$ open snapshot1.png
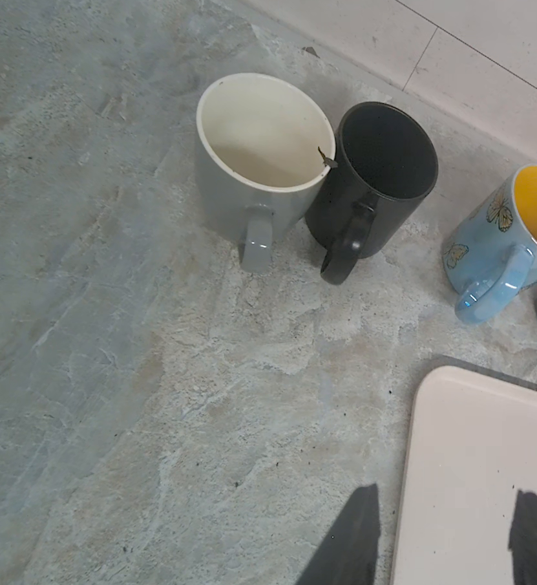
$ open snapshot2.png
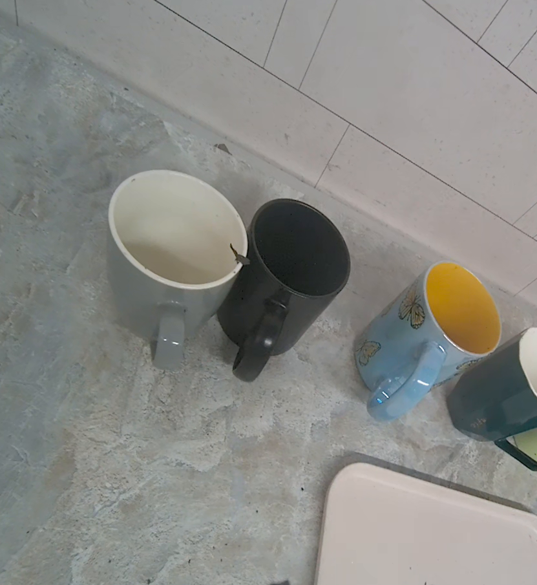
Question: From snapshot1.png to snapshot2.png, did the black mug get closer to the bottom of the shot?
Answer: yes

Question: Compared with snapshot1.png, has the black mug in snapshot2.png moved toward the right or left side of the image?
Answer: left

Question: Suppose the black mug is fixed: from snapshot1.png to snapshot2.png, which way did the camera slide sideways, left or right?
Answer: right

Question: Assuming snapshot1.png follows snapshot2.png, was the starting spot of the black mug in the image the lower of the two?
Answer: yes

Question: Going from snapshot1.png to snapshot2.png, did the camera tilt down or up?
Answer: up

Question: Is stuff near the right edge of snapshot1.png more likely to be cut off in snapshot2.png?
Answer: no

